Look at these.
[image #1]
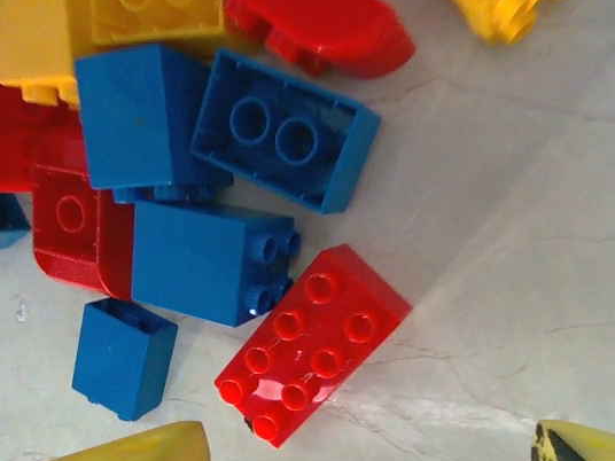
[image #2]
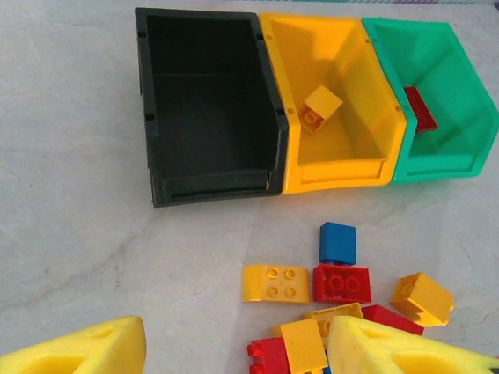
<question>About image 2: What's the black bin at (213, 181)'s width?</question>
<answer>About 0.118 m.</answer>
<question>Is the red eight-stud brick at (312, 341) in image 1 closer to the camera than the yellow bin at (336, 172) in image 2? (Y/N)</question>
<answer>Y.</answer>
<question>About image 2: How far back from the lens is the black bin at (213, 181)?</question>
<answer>About 0.312 m.</answer>
